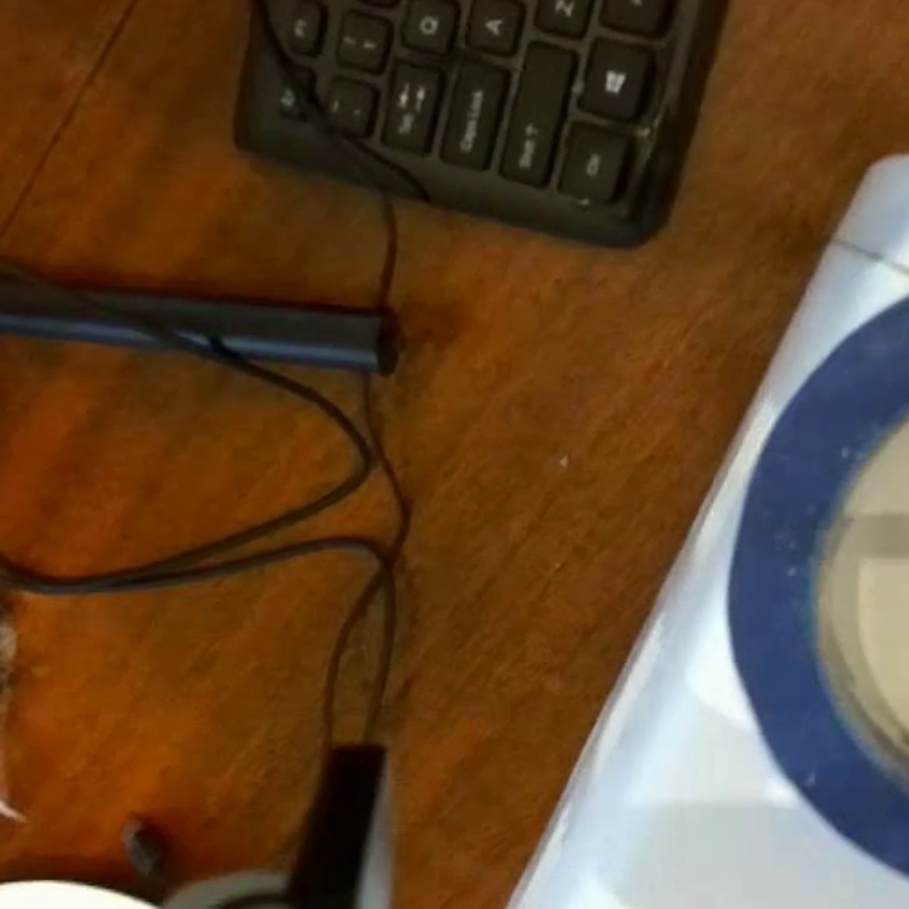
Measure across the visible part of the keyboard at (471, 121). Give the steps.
True size ≈ 14.1 cm
Edges: (236, 121), (694, 121)
Size in the image = 694 − 236 = 458 px
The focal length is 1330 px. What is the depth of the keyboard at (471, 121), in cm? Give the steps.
Distance from the camera = focal length × true size ÷ size in the image = 1330 × 14.1 ÷ 458 = 40.9 cm
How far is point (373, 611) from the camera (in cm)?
48.1
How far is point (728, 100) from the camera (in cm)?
40.2
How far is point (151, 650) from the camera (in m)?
0.504
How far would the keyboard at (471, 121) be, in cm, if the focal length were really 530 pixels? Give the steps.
Distance from the camera = focal length × true size ÷ size in the image = 530 × 14.1 ÷ 458 = 16.3 cm
